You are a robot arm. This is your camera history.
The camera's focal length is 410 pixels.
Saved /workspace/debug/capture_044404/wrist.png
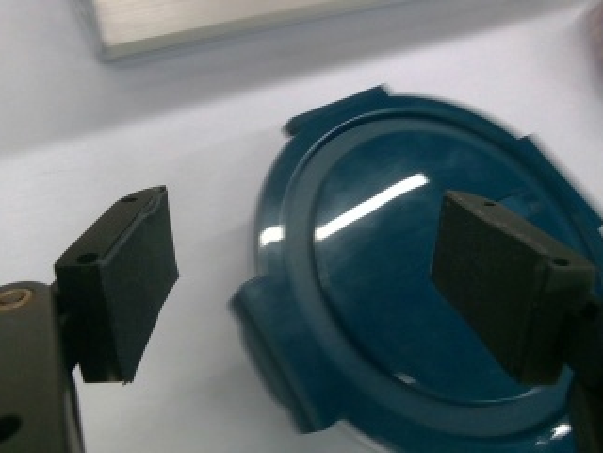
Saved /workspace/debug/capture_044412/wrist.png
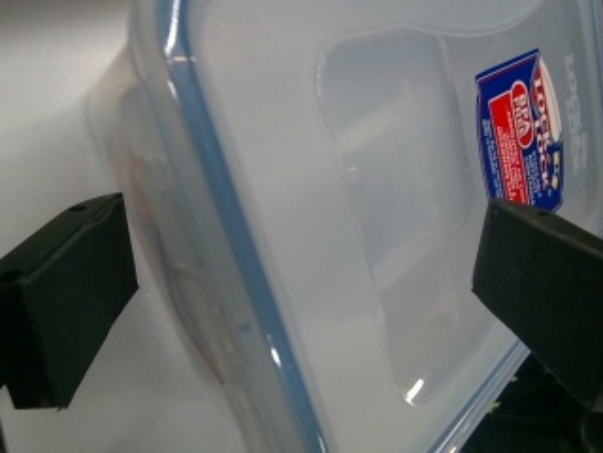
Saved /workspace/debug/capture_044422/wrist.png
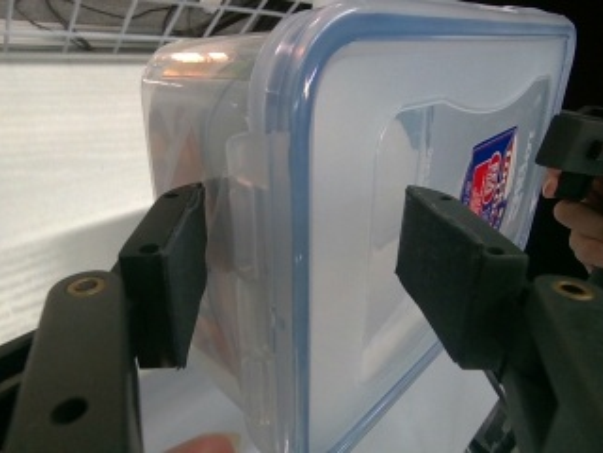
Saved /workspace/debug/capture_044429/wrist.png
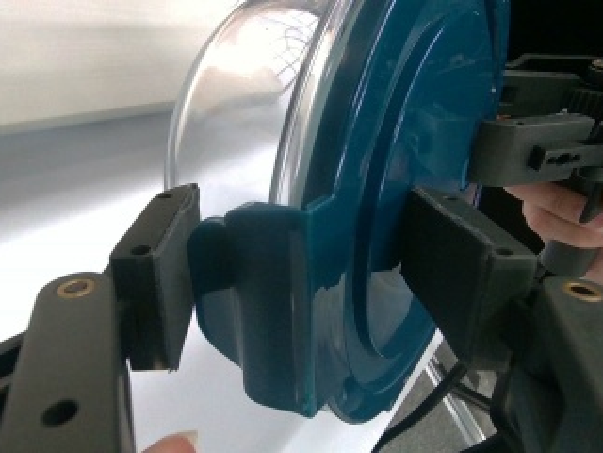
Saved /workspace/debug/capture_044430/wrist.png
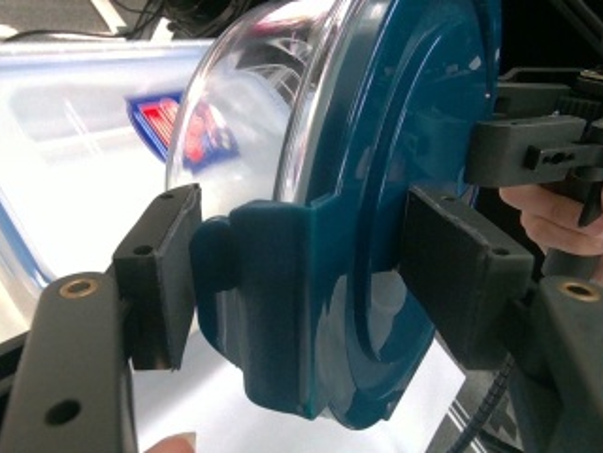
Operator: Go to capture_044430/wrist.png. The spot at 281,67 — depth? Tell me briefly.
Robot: It's roughly 11.0 centimeters from the lens.
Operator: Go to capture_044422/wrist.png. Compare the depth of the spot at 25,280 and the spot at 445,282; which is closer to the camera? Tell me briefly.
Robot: The spot at 445,282 is nearer.
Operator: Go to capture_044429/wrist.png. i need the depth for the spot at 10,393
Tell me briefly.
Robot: The spot at 10,393 sits about 5.0 centimeters away.
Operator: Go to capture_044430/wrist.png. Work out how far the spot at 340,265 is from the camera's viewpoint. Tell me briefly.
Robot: The spot at 340,265 sits about 9.4 centimeters away.
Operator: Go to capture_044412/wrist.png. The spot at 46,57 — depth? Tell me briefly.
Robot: Maybe 10.4 centimeters.
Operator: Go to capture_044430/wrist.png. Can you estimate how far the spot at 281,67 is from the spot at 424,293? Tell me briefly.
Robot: Roughly 7.0 centimeters.
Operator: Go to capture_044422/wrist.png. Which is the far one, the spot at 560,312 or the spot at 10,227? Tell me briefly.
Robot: The spot at 10,227 is farther.
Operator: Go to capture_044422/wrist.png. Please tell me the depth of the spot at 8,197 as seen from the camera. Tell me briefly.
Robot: 31.6 centimeters from the camera.
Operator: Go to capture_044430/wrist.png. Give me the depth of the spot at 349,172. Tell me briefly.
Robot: It's roughly 8.8 centimeters from the lens.
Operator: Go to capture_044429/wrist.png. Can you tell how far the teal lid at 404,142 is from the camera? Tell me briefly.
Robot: Somewhere near 10.4 centimeters.
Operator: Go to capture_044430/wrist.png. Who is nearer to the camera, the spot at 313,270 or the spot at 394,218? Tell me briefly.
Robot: The spot at 313,270, by the look of it.
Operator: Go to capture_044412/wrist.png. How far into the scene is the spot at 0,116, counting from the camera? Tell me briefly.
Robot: About 9.8 centimeters from the camera.
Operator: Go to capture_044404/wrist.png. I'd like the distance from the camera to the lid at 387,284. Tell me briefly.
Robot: Roughly 14.3 centimeters from the viewpoint.
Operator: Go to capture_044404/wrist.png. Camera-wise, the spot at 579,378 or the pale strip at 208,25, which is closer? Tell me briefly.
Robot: Closer: the spot at 579,378
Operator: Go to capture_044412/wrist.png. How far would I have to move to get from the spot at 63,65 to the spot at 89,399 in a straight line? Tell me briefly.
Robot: Approximately 9.3 centimeters.
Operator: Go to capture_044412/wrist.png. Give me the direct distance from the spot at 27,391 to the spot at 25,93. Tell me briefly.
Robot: Around 7.7 centimeters.
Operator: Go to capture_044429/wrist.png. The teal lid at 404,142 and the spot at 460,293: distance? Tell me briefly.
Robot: My estimate is 4.0 centimeters.
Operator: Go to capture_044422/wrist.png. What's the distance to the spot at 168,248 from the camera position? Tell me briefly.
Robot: About 7.7 centimeters from the camera.
